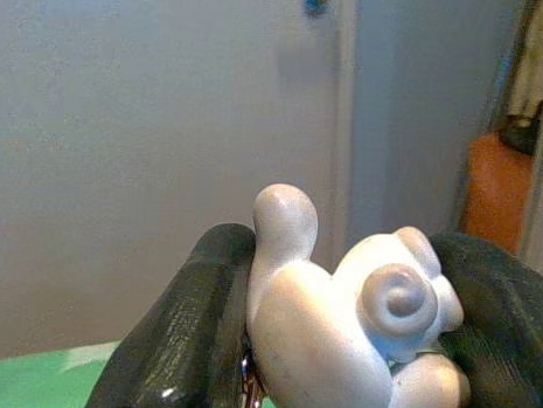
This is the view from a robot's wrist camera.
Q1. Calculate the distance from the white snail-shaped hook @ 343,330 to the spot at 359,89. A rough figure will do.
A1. 95 centimetres

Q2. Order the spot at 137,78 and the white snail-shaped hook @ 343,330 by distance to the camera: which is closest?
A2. the white snail-shaped hook @ 343,330

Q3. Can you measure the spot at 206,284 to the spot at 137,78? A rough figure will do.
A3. 83 centimetres

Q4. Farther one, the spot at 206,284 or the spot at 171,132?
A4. the spot at 171,132

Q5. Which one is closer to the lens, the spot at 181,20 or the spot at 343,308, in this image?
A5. the spot at 343,308

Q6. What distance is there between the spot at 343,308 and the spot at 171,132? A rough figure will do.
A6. 84 centimetres

